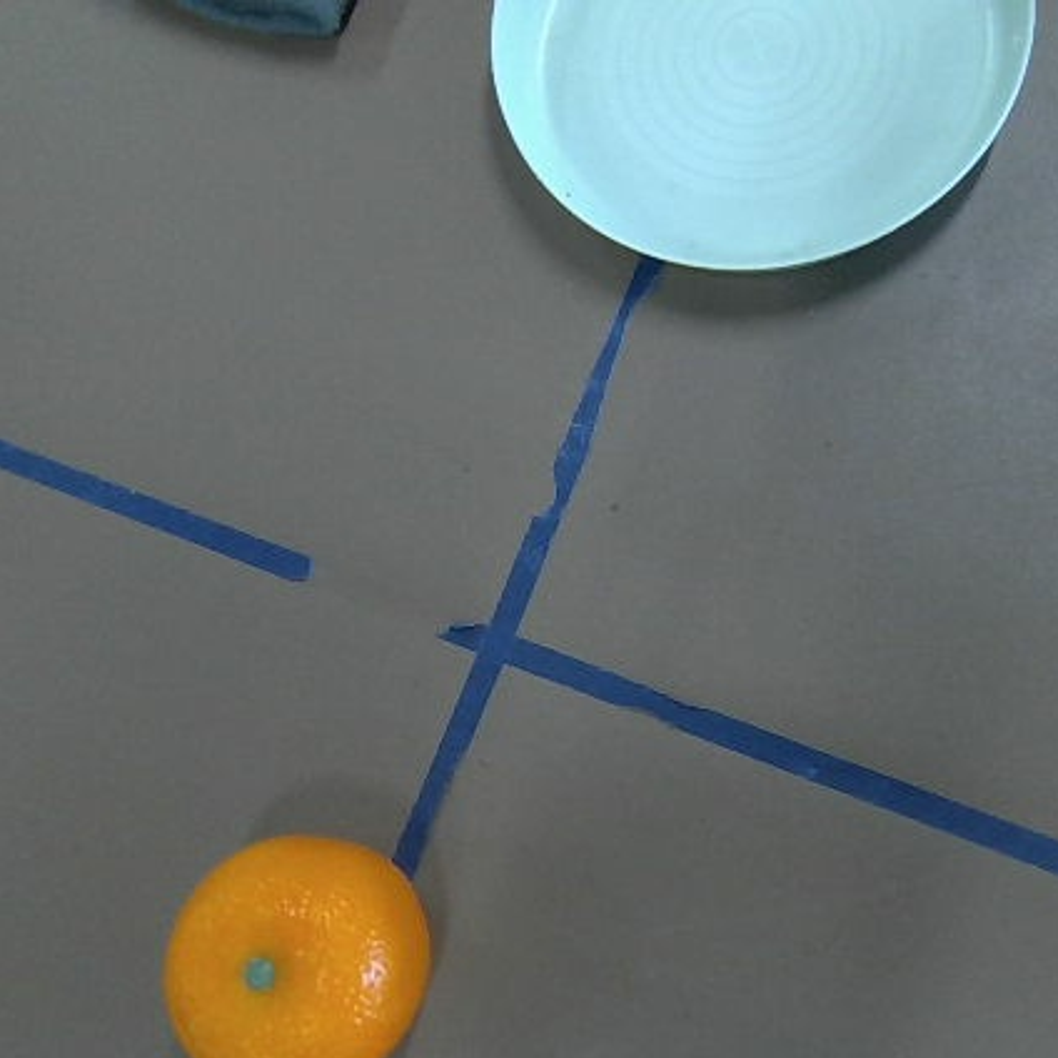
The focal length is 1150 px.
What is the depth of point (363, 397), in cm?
40.9
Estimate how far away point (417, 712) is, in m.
0.387
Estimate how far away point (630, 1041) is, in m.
0.360
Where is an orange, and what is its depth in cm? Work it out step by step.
Pixel: (300, 946)
Endpoints: (165, 970), (427, 970)
Size in pixels = 427 - 165 = 262 px
True size ≈ 7.3 cm
Distance from the camera = focal length × true size / size in pixels = 1150 × 7.3 / 262 = 32.0 cm
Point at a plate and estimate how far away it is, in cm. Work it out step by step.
Pixel: (727, 135)
Endpoints: (512, 134), (994, 134)
Size in pixels = 994 - 512 = 482 px
True size ≈ 16.6 cm
Distance from the camera = focal length × true size / size in pixels = 1150 × 16.6 / 482 = 39.6 cm
